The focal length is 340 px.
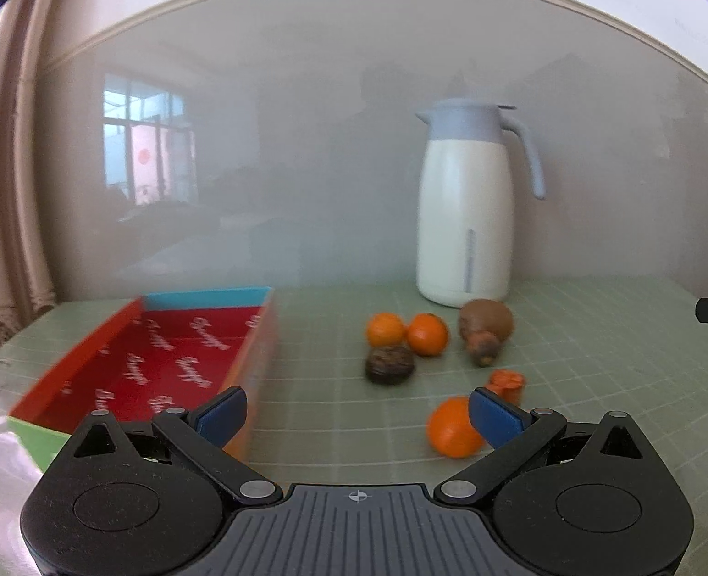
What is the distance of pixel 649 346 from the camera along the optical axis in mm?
291

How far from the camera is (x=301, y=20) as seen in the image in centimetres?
42.0

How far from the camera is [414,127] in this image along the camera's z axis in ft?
1.559

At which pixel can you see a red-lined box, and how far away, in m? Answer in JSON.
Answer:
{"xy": [143, 358], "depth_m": 0.321}

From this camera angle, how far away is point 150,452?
0.257 feet

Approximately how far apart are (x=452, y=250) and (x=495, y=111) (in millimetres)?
190

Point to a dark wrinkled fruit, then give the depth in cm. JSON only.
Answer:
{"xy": [389, 365], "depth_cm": 27.5}

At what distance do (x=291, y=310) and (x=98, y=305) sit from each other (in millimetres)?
373

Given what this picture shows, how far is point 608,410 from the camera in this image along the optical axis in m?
0.214

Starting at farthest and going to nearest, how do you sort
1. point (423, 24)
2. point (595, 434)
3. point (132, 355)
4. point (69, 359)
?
point (423, 24) > point (132, 355) > point (69, 359) > point (595, 434)

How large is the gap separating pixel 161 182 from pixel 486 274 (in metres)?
0.527

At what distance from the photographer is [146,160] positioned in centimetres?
48.7

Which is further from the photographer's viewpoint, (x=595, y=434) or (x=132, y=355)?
(x=132, y=355)

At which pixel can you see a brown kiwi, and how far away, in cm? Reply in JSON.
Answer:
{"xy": [486, 322], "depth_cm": 31.1}

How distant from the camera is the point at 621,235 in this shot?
1.677 ft

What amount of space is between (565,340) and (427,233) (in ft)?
0.701

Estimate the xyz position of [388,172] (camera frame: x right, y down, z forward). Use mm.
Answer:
(52, -174, 498)

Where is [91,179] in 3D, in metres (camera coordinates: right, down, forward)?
(-0.502, -0.217, 0.490)

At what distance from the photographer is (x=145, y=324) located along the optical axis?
348 millimetres

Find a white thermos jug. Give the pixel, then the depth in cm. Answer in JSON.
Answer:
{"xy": [467, 206], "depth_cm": 38.5}

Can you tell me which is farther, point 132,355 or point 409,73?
point 409,73
